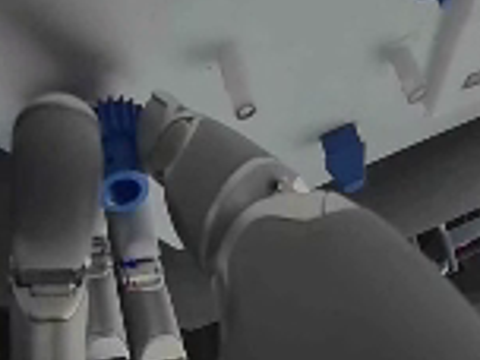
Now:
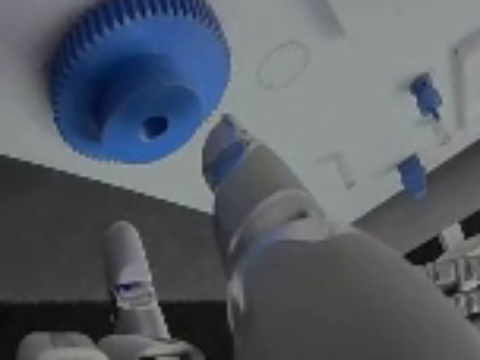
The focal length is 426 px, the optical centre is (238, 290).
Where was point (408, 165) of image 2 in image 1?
[337, 139]
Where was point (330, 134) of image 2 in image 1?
out of view
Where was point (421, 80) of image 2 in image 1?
out of view
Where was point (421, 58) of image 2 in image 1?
out of view
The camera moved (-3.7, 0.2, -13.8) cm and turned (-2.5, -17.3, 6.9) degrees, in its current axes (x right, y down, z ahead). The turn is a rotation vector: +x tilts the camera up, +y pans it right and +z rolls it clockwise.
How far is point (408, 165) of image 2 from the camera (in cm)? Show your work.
Same point in image 1: (337, 139)
Lens distortion: too large to triangulate
Depth by eye ≈ 30.6 cm
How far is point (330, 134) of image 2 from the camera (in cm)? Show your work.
Same point in image 1: out of view, so can't triangulate
Depth by eye ≈ 22.9 cm
